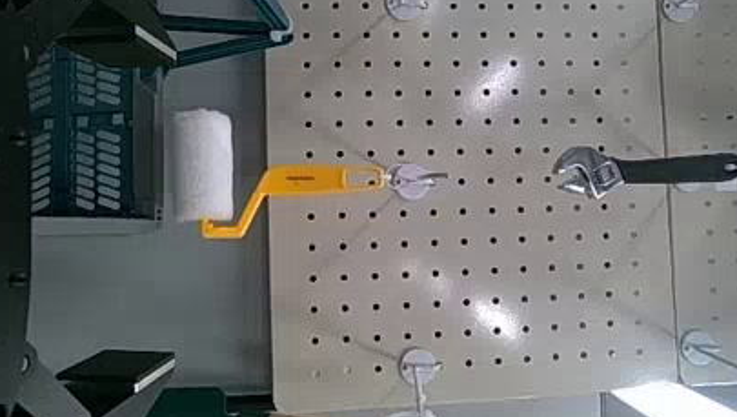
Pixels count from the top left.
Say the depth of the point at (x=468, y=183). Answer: Roughly 381 mm
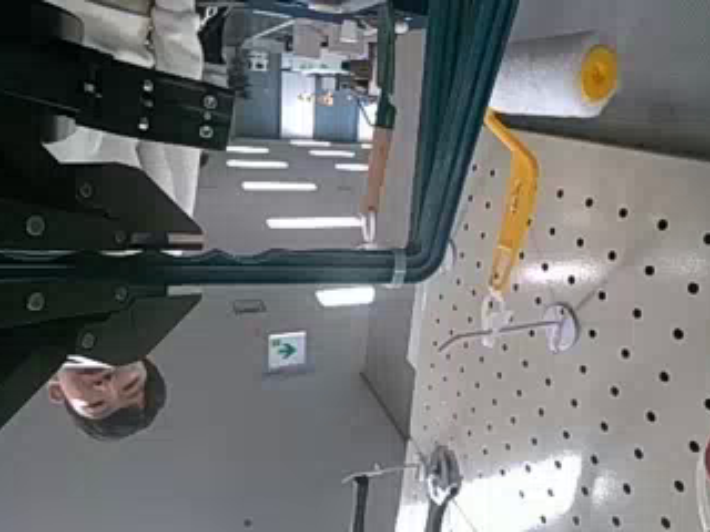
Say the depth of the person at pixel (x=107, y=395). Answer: Roughly 1030 mm
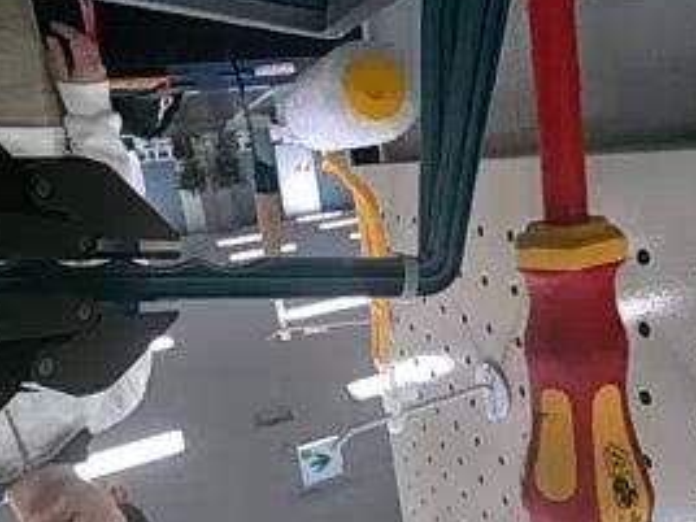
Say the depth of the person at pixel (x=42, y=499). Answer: Roughly 1063 mm
